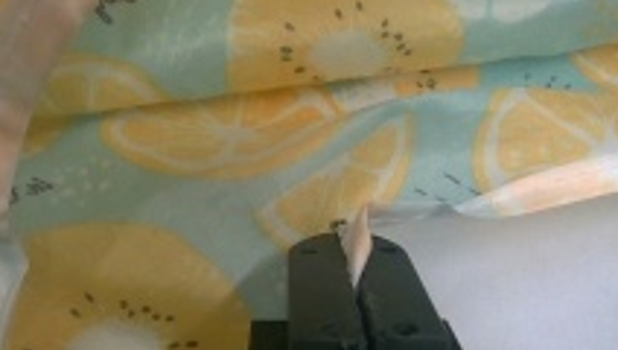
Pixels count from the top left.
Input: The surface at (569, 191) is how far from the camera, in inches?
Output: 4.5
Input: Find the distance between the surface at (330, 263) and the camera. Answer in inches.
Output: 3.6
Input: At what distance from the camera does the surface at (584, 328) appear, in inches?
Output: 4.8
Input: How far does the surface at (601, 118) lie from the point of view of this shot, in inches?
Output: 4.9
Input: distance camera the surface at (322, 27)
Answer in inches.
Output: 4.8
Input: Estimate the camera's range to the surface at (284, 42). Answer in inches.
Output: 4.5
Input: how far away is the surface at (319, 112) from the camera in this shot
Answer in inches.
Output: 4.5
